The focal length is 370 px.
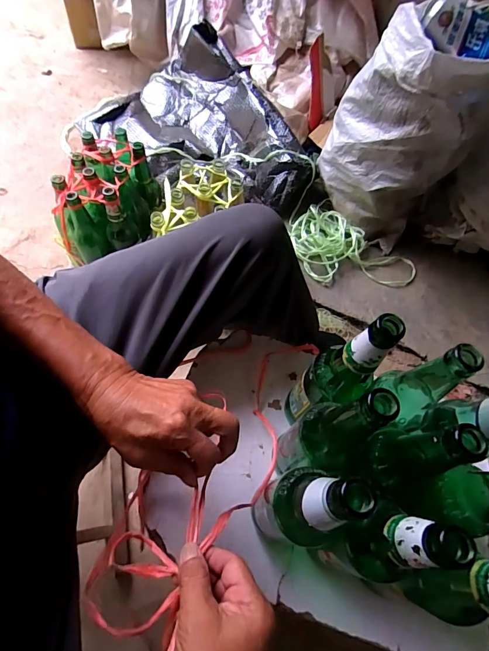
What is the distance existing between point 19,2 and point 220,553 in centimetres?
188.3

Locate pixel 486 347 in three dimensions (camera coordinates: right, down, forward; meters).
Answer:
(0.608, 0.055, 0.925)

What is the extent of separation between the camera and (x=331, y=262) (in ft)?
3.166

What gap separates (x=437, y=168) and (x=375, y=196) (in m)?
0.144

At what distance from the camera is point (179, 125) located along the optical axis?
115.2 centimetres

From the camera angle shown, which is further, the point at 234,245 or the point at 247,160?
the point at 247,160

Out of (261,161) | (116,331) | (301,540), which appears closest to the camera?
(301,540)

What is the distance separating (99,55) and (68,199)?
2.966 feet

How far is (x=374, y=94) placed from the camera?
0.775 m

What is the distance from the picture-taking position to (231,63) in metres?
1.096

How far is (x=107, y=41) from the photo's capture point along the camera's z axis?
1.163 m

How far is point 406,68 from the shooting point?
683 mm

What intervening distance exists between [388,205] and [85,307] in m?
0.825

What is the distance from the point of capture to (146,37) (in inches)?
44.57

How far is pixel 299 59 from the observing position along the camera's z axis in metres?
1.154

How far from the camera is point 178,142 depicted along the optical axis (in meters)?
1.061

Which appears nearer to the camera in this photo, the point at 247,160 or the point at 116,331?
the point at 116,331

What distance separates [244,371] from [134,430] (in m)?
0.251

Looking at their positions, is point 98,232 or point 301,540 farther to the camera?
point 98,232

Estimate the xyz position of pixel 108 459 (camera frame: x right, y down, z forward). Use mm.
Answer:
(-262, 258, 710)

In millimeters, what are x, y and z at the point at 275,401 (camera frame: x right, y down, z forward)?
(46, 111, 538)

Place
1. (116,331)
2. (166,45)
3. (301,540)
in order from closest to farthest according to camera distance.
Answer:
(301,540) < (116,331) < (166,45)

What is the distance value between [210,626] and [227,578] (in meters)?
0.050
